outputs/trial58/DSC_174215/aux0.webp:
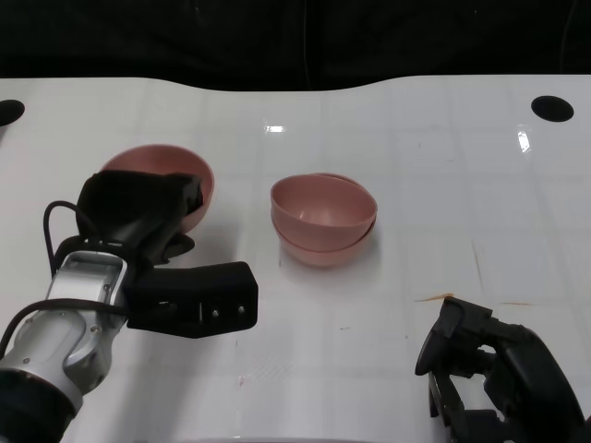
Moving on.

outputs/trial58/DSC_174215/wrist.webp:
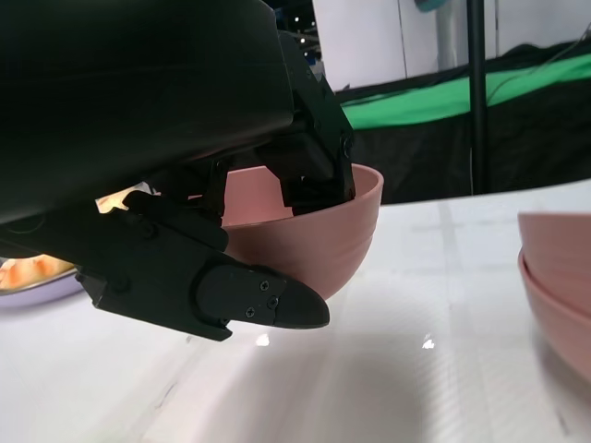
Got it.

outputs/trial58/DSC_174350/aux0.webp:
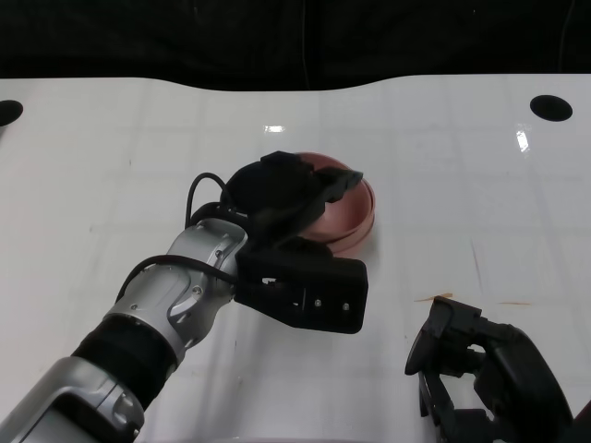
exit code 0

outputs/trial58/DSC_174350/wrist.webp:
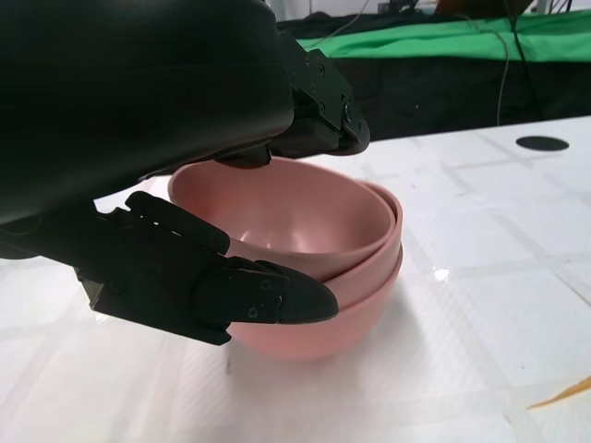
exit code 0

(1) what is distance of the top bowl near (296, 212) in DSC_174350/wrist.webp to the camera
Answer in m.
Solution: 0.232
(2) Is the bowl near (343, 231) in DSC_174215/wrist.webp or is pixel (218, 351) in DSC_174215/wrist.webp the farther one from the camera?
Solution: pixel (218, 351) in DSC_174215/wrist.webp
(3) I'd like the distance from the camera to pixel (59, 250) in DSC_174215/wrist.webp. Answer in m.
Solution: 0.077
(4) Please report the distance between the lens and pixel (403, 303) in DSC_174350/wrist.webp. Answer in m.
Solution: 0.250
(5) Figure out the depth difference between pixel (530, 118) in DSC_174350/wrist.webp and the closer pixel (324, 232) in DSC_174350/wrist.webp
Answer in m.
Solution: 0.502
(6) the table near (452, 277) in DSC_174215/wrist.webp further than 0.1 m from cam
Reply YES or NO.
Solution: YES
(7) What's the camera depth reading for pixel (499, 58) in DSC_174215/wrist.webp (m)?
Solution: 0.938
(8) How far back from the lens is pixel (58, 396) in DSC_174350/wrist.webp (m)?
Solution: 0.208
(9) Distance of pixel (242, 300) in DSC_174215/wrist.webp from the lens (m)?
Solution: 0.104
